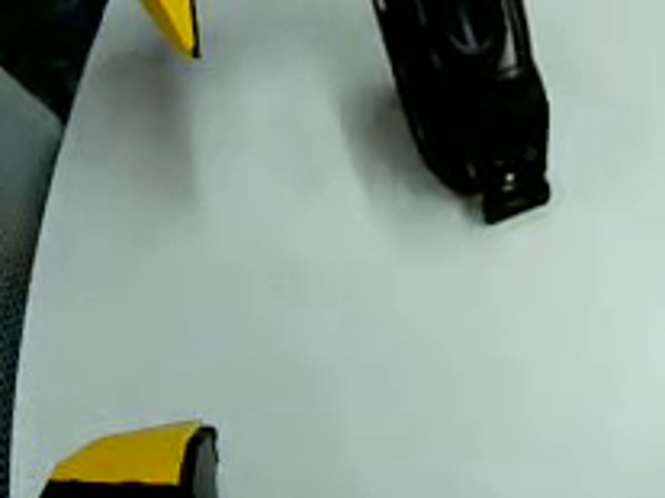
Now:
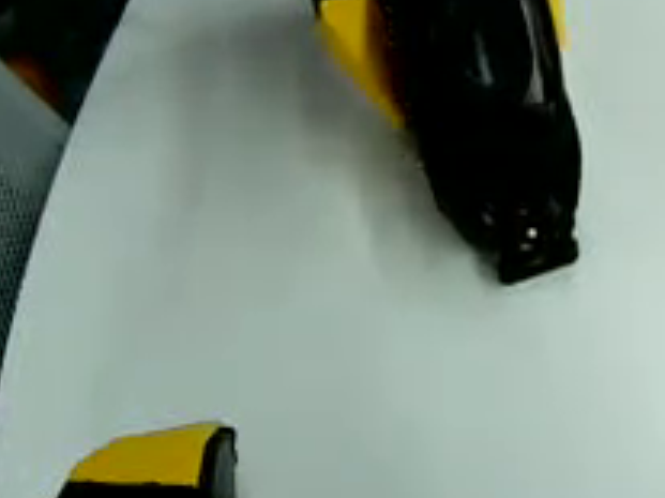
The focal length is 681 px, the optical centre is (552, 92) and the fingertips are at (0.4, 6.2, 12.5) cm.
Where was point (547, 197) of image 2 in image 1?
[524, 146]
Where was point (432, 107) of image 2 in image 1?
[421, 72]
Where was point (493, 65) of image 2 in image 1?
[476, 34]
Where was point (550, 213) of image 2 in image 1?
[527, 159]
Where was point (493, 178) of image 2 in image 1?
[474, 133]
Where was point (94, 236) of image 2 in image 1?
[98, 223]
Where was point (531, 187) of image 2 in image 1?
[508, 140]
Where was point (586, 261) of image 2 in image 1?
[559, 203]
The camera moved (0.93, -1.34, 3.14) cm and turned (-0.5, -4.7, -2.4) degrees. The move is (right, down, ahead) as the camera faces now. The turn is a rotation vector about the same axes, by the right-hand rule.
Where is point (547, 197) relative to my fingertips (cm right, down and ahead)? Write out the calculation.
Same point in image 1: (524, 146)
Lens distortion: small
With the camera's turn undone = (524, 146) rotated by (0.5, 4.7, 2.4) degrees = (578, 140)
Shift in y = 140 − 197 = -57 px
Pixels from centre = 140 − 92 = 48 px
Depth = (focal length × move down − pixels from centre × move ahead) / shift = (681 × (-1.34) − 48 × 3.14) / (-57) = (-912.54 − 150.72) / (-57) = -1063.26 / (-57) = 18.7 cm
Right of the camera = (x − centre x) × depth / focal length = (547 − 552) × 18.7 / 681 = -0.1 cm
Down from the camera = (y − centre y) × depth / focal length = (197 − 92) × 18.7 / 681 = 2.9 cm
Offset = (right, down, depth) − fingertips = (-0.1, 2.9, 18.7) − (0.4, 6.2, 12.5) = (-0.5, -3.3, 6.2) cm
Between the fingers? no
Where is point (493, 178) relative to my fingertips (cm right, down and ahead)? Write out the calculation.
Same point in image 1: (474, 133)
Lens distortion: small
With the camera's turn undone = (474, 133) rotated by (0.5, 4.7, 2.4) degrees = (529, 125)
Shift in y = 125 − 178 = -53 px
Pixels from centre = 125 − 92 = 33 px
Depth = (focal length × move down − pixels from centre × move ahead) / shift = (681 × (-1.34) − 33 × 3.14) / (-53) = (-912.54 − 103.62) / (-53) = -1016.16 / (-53) = 19.2 cm
Right of the camera = (x − centre x) × depth / focal length = (493 − 552) × 19.2 / 681 = -1.7 cm
Down from the camera = (y − centre y) × depth / focal length = (178 − 92) × 19.2 / 681 = 2.4 cm
Offset = (right, down, depth) − fingertips = (-1.7, 2.4, 19.2) − (0.4, 6.2, 12.5) = (-2.1, -3.8, 6.7) cm
Between the fingers? no
